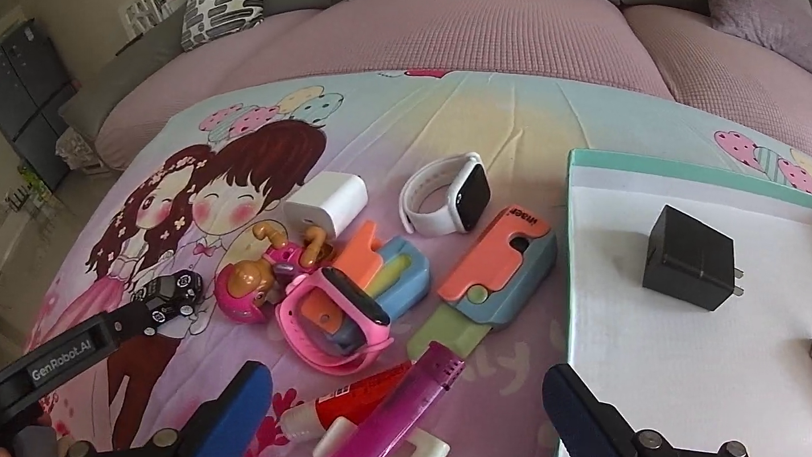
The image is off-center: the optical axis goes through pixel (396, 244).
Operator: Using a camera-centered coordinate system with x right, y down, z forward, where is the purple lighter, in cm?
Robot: (-0.5, 6.6, 13.1)
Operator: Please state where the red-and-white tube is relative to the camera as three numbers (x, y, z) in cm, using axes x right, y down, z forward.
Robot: (-2.3, 6.3, 15.1)
